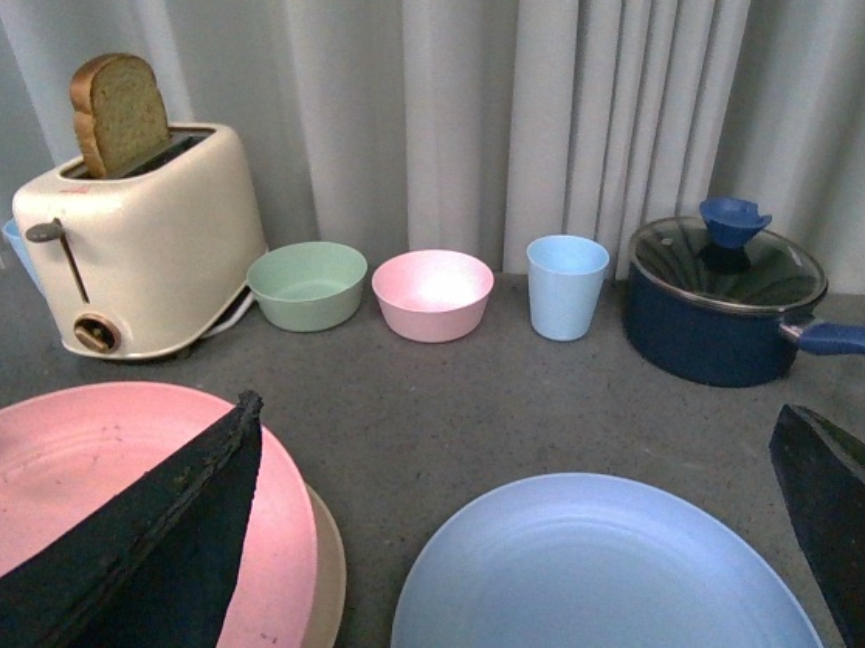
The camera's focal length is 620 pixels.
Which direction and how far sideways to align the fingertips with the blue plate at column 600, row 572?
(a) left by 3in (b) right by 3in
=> b
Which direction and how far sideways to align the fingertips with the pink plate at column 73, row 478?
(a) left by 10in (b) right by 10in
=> a
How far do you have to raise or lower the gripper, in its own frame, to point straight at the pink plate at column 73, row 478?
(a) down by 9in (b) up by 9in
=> a
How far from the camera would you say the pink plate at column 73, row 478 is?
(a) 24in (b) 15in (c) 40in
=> b
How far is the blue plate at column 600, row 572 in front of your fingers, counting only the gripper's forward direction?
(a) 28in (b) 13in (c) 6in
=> c
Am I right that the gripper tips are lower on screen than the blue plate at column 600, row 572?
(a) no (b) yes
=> a
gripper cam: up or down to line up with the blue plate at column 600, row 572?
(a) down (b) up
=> a
